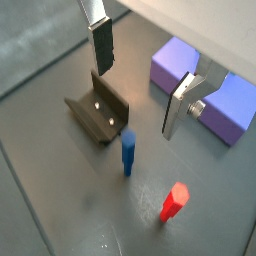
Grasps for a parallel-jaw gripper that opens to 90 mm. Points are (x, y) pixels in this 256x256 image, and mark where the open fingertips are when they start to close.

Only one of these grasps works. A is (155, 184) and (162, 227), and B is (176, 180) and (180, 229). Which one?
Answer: B

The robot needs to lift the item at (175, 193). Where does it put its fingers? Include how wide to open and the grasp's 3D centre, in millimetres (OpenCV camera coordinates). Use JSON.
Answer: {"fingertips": [[162, 187], [185, 219]], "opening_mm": 43, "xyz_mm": [69, 80, 220]}

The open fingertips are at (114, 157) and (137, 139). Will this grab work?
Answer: Yes

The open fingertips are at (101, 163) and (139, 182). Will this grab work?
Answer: No

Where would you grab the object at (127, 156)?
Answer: [[115, 150], [141, 152]]

